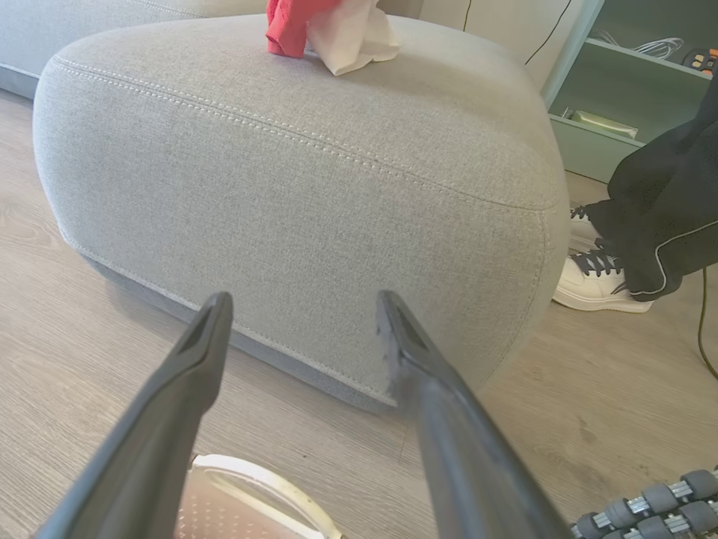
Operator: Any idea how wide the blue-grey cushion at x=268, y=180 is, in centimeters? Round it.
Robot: That'd be about 33 cm.
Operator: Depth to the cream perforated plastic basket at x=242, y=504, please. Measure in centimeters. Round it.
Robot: Around 27 cm.
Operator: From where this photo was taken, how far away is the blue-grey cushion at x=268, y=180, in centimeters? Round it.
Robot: 30 cm, roughly.
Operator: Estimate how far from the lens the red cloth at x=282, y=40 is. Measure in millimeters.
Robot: The camera is 331 mm from the red cloth at x=282, y=40.
